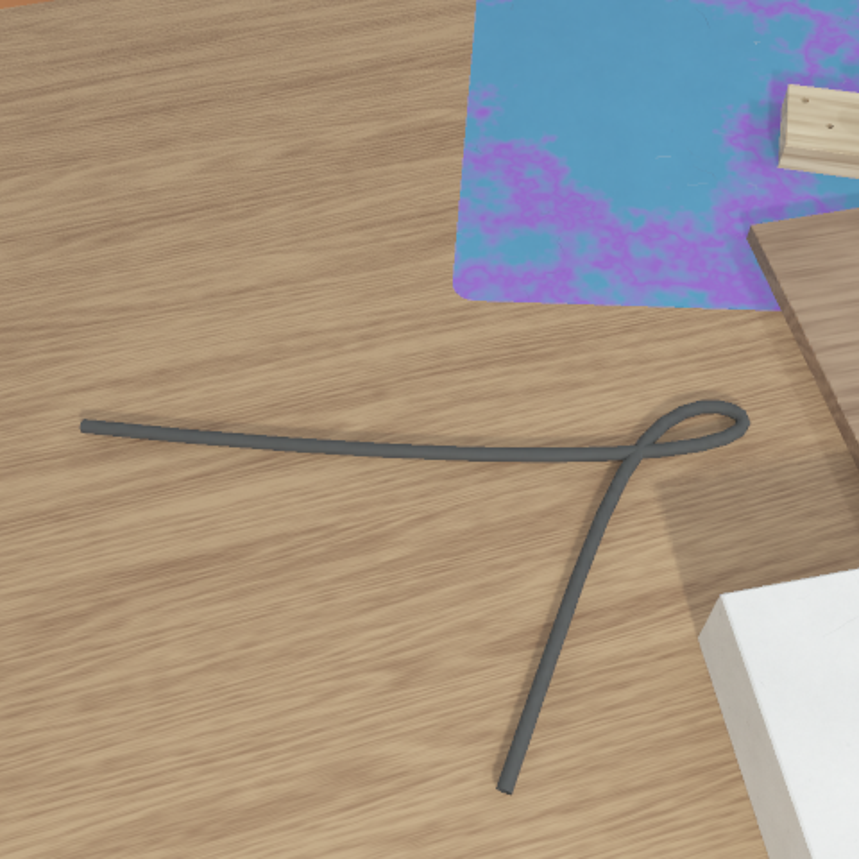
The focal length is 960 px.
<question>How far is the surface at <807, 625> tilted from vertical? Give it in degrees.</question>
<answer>90°</answer>
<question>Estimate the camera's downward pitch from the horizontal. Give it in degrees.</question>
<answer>57°</answer>
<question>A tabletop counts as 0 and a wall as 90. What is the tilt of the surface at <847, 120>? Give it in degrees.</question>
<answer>0°</answer>
